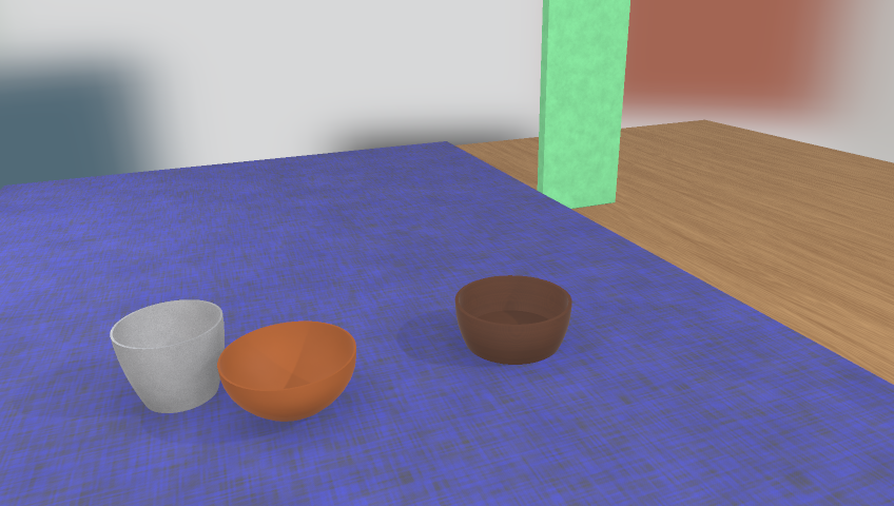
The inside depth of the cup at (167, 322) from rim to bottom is 57 mm.
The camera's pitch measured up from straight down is 68 degrees.
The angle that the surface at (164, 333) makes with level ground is 80 degrees.
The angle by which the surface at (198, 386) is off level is 75 degrees.
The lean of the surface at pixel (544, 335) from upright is 6 degrees.
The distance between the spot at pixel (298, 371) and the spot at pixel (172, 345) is 102 mm.
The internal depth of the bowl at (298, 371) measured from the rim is 44 mm.
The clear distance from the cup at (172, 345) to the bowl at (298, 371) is 9 mm.
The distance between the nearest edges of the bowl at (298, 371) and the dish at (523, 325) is 99 mm.
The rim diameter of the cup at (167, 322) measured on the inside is 77 mm.
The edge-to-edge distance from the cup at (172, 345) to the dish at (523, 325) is 191 mm.
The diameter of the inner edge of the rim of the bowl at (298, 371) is 97 mm.
